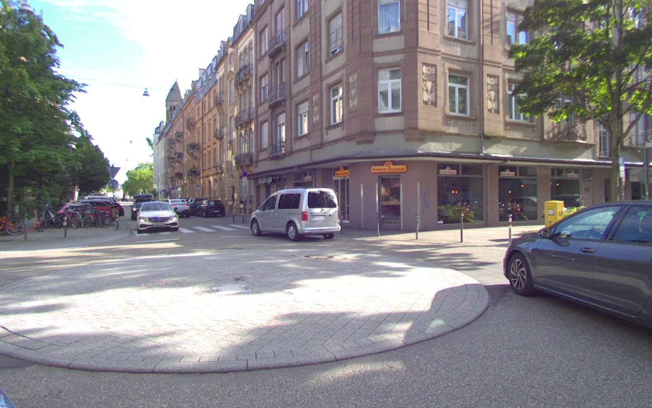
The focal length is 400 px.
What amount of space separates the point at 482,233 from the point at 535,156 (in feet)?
25.7

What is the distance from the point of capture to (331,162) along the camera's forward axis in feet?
61.7

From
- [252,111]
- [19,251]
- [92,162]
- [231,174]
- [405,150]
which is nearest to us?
[19,251]

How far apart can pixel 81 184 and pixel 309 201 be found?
78.3 m

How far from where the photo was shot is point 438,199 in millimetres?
18028

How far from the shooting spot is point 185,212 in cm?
3250

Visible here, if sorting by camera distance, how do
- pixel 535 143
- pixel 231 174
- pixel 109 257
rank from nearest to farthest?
pixel 109 257 < pixel 535 143 < pixel 231 174

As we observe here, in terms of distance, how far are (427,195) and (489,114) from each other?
5.32 m

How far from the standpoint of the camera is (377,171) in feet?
58.8

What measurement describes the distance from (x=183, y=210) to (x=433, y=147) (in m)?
22.0

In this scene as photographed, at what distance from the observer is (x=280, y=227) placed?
564 inches

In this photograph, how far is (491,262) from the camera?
915cm

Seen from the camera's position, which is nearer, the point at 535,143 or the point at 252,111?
the point at 535,143

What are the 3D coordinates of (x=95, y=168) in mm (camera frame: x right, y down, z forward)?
(-43739, -6502, 74737)

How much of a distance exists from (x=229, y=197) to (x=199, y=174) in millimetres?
15524

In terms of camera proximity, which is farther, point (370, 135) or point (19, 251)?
point (370, 135)

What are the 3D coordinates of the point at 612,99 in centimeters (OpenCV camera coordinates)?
(1263, -447, 1828)

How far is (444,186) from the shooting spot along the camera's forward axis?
2522 cm

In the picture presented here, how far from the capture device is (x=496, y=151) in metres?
19.8

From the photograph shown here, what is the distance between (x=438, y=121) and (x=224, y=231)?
10927mm

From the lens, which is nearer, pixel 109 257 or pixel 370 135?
pixel 109 257

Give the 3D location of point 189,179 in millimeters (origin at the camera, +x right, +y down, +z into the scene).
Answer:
(-18399, -3173, 53481)

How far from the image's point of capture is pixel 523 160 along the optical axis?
19043 millimetres
